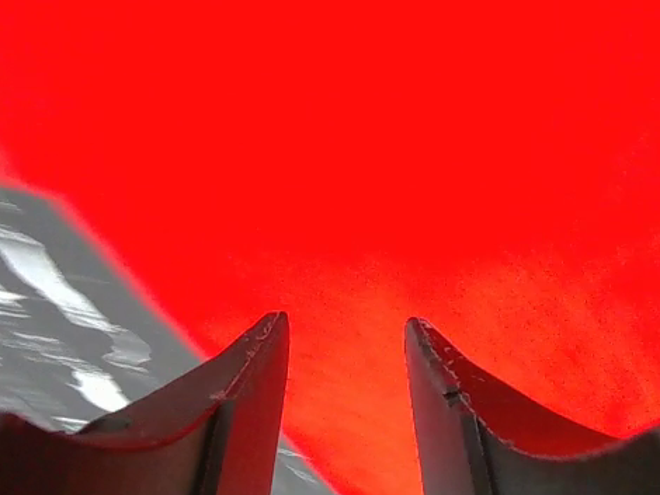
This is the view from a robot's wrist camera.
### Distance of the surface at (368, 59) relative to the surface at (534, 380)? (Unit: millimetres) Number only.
125

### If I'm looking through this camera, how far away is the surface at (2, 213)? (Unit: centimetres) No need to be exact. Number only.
23

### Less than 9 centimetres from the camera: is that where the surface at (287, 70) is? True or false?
False

